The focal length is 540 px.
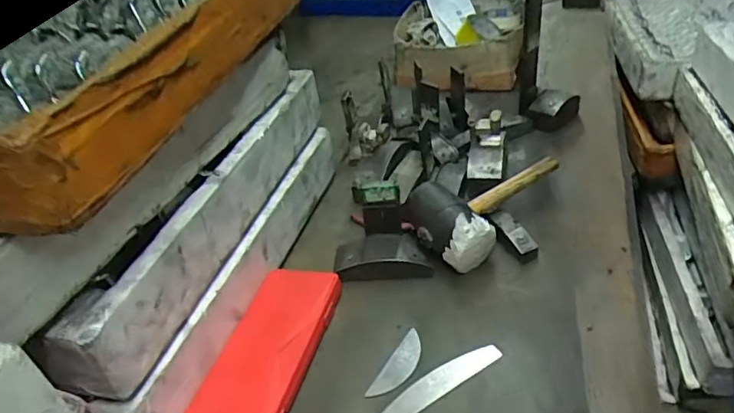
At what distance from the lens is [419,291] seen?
687 mm

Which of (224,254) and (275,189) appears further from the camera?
(275,189)

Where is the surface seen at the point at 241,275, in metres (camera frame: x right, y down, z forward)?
(-0.149, 0.083, 0.648)

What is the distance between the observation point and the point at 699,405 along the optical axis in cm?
102.5

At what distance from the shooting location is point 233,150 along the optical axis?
0.657m

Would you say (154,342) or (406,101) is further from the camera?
(406,101)

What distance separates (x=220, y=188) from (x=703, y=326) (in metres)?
0.922

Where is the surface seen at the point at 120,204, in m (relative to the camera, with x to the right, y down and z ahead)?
(-0.229, -0.001, 0.507)

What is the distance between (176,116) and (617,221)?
1.973 ft

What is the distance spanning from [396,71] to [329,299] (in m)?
0.673

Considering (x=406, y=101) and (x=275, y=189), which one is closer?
(x=275, y=189)

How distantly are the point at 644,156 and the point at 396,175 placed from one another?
0.704m

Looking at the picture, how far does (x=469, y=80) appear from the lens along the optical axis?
1119 mm

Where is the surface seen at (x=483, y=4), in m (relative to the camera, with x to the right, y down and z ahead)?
(0.312, -0.540, 1.436)

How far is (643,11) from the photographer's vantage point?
150.3cm

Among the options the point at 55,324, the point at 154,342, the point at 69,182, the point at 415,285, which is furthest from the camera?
the point at 415,285

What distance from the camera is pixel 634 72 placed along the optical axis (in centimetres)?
123.7

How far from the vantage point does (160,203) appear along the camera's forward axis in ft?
1.797

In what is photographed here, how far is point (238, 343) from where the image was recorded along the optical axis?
0.610 metres

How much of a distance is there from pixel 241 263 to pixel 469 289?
28.3cm

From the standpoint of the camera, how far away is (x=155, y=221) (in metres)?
0.559

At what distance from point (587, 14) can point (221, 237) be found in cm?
133.1

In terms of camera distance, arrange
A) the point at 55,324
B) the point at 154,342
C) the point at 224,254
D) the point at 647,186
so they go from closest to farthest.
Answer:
the point at 55,324
the point at 154,342
the point at 224,254
the point at 647,186
